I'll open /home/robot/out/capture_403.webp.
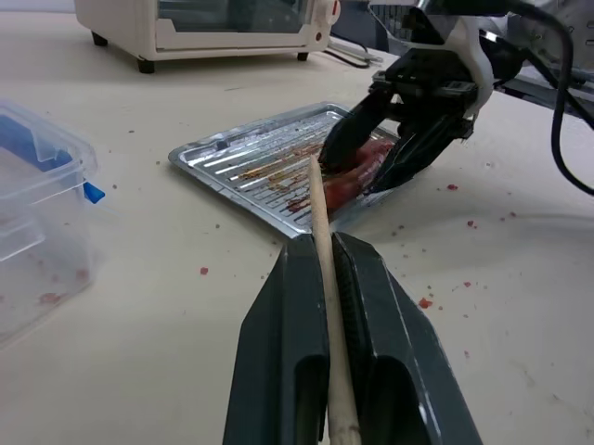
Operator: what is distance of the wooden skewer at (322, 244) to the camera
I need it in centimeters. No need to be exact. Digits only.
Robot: 9
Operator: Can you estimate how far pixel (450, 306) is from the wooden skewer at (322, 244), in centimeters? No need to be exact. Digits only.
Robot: 14
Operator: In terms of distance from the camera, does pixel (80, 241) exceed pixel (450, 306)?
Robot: No
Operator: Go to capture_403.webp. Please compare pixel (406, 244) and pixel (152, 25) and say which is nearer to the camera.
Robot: pixel (406, 244)
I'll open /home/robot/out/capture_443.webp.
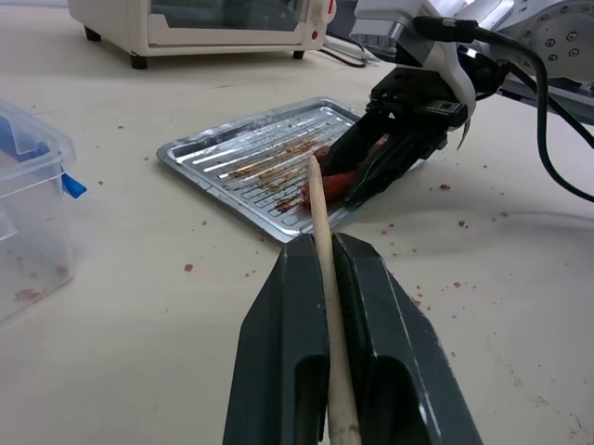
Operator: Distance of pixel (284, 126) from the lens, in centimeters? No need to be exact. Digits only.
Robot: 36
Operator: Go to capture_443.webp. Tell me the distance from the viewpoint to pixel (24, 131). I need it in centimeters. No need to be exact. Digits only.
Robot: 17
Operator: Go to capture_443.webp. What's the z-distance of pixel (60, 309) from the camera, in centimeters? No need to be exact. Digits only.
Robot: 16
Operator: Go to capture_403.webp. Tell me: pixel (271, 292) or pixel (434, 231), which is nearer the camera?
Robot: pixel (271, 292)
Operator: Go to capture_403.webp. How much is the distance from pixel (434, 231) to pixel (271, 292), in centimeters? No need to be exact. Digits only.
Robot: 21
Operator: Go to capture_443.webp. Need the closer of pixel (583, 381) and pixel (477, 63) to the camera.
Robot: pixel (583, 381)
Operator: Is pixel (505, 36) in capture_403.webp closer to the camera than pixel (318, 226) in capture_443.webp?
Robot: No
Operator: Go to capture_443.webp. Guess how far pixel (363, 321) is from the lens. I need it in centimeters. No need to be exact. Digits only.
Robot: 6
